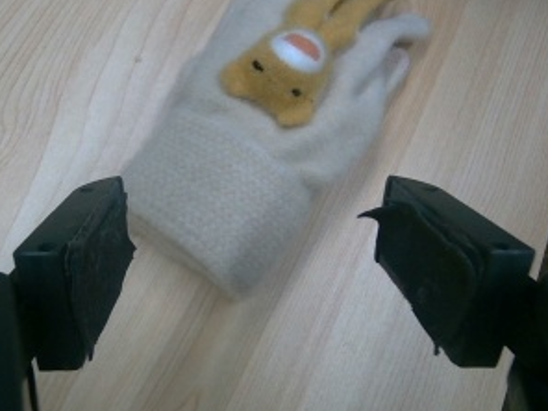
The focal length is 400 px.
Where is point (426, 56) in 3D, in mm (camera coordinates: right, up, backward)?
(87, 86, -242)

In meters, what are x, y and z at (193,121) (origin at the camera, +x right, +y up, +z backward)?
(-0.033, 0.034, -0.162)

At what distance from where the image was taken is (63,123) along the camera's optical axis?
0.634 ft

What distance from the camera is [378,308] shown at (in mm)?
192

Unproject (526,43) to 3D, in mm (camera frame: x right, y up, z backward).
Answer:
(149, 96, -257)

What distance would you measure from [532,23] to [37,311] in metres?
0.31

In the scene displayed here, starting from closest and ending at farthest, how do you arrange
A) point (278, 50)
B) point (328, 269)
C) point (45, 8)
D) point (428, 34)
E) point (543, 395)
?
point (543, 395)
point (278, 50)
point (328, 269)
point (45, 8)
point (428, 34)

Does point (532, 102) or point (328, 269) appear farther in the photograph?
point (532, 102)

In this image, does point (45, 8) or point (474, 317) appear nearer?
point (474, 317)

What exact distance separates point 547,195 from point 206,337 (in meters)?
0.19

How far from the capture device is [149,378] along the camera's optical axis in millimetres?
164

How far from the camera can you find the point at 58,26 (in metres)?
0.21

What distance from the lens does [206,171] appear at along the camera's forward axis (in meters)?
0.16

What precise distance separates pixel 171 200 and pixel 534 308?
4.69 inches

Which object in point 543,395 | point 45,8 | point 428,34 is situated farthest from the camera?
point 428,34

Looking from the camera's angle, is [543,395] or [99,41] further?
[99,41]

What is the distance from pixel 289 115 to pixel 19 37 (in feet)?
0.53

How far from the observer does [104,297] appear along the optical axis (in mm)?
84

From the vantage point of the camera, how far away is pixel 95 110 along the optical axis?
0.651 feet

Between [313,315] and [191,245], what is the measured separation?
2.68 inches

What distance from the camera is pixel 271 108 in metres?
0.16

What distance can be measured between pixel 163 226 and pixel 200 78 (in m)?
0.07

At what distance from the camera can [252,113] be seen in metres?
0.16
